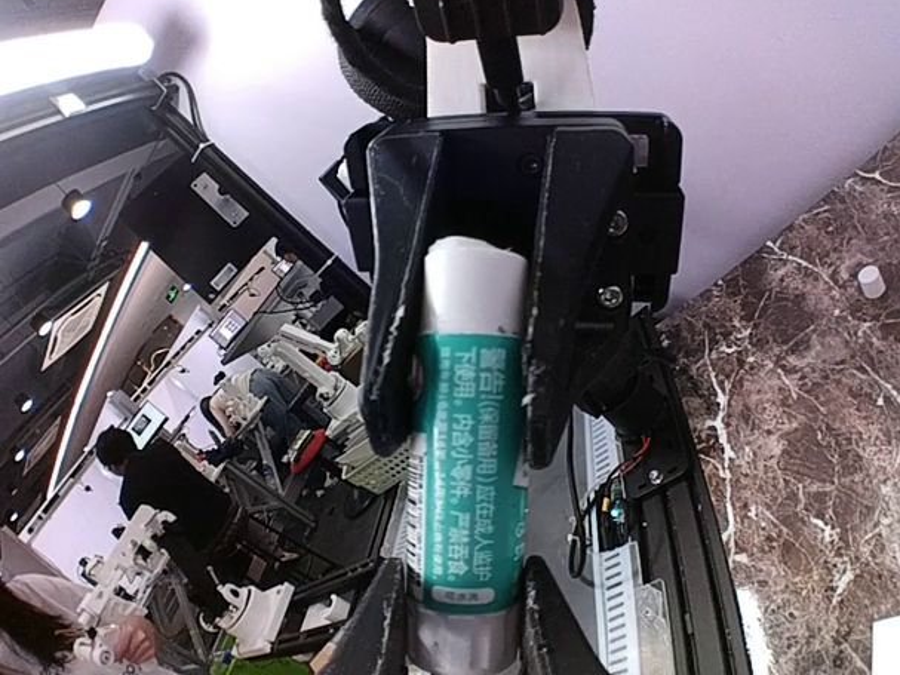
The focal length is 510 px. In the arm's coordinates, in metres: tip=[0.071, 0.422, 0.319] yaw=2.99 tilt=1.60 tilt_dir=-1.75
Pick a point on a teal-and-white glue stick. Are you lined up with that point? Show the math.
Teal-and-white glue stick: at (466, 473)
Where the gripper would land if lowered straight down: (462, 577)
Gap right in the image ≈ 0.019 m
Gap up in the image ≈ 0.001 m
Image right, in the arm's axes = (cos(yaw), sin(yaw)) = (cos(2.99), sin(2.99)) = (-0.989, 0.151)
Image up, in the arm's axes = (-sin(yaw), cos(yaw)) = (-0.151, -0.989)
Move = gap right × image right + gap up × image up = 0.019 × (-0.989, 0.151) + 0.001 × (-0.151, -0.989) = (-0.019, 0.002) m
Goal = tip + move = (0.071, 0.422) + (-0.019, 0.002) = (0.052, 0.424) m
Length of the move = √((-0.019)² + 0.002²) = 0.019 m
Lined up (within 0.02 m)? 0.019 < 0.02, so yes
